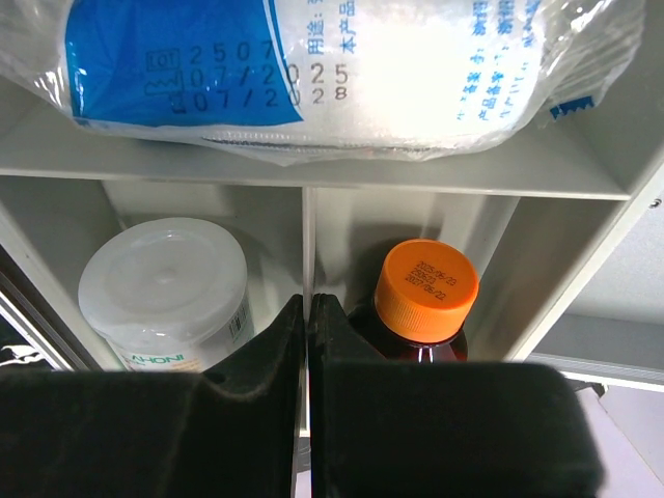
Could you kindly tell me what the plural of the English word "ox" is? Oxen
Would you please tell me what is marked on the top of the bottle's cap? Printed dates and numbers
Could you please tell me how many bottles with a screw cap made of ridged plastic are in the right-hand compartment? Just one
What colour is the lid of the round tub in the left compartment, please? The lid of the tub is white.
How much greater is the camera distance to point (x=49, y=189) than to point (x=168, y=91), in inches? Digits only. 1.8
